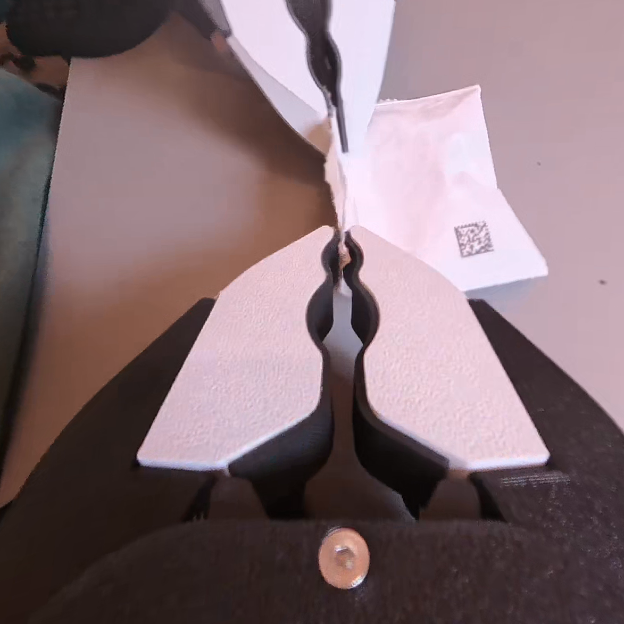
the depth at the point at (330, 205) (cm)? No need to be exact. 18 cm.
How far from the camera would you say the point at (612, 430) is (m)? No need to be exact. Looks like 0.07 m.
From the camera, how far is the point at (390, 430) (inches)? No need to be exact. 3 in, roughly.
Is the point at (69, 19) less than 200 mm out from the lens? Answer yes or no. no
